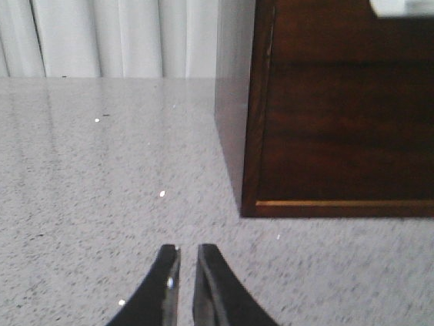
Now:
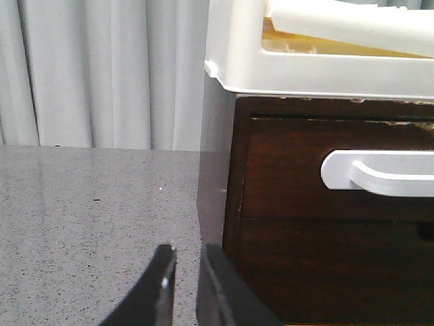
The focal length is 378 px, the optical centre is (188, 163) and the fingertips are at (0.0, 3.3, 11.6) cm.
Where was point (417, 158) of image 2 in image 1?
out of view
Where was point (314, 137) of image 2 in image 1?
out of view
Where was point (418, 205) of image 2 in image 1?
out of view
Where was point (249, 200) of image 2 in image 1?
[281, 39]
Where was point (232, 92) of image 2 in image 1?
out of view
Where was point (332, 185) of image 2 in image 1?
[383, 12]
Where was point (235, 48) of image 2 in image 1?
out of view
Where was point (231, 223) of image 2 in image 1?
[258, 74]
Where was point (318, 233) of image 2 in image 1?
[362, 82]
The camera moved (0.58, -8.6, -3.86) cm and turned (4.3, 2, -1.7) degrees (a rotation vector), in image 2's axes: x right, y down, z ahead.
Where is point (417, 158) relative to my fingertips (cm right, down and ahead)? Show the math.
Same point in image 1: out of view, so can't triangulate
Depth ≈ 26.9 cm
Right of the camera ≈ 16.1 cm
Down from the camera ≈ -0.3 cm
From the fingertips = (right, down, depth) - fingertips = (16.1, -0.3, 26.9) - (0.0, 3.3, 11.6) = (16.1, -3.6, 15.3) cm
Would closing now pinch that exact spot? no
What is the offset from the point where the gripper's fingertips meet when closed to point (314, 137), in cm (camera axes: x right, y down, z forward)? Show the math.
Same point in image 1: out of view, so can't triangulate
Depth ≈ 27.0 cm
Right of the camera = (x - centre x) · depth / focal length = (314 - 188) · 27.0 / 378 = 9.0 cm
Down from the camera = (y - centre y) · depth / focal length = (137 - 163) · 27.0 / 378 = -1.9 cm
From the fingertips = (right, down, depth) - fingertips = (9.0, -1.9, 27.0) - (0.0, 3.3, 11.6) = (9.0, -5.2, 15.4) cm
Would closing now pinch that exact spot? no
